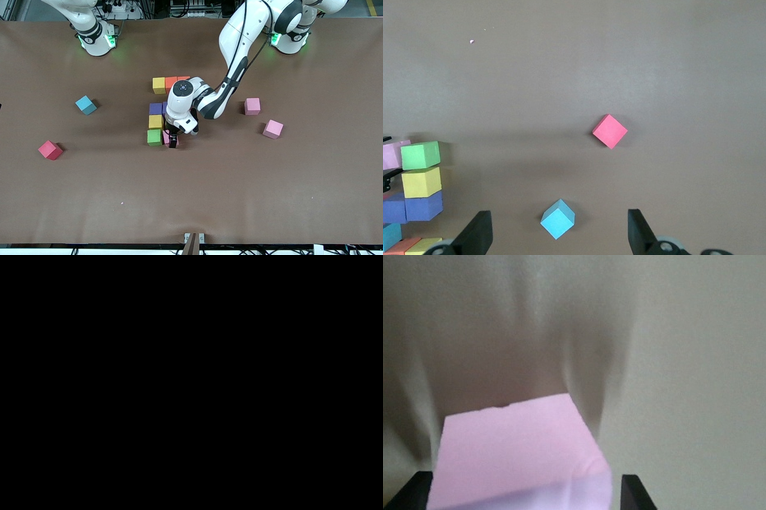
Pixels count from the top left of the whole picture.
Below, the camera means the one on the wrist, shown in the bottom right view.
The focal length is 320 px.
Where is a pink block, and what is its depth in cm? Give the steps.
Location: (522, 482)
Endpoints: (433, 479), (610, 479)
Apparent size = 610 − 433 = 177 px
Real size ≈ 6.1 cm
Distance from the camera = focal length × real size / apparent size = 320 × 6.1 / 177 = 11.0 cm
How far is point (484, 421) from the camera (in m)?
0.144
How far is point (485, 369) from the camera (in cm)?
14.8
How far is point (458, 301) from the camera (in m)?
0.134
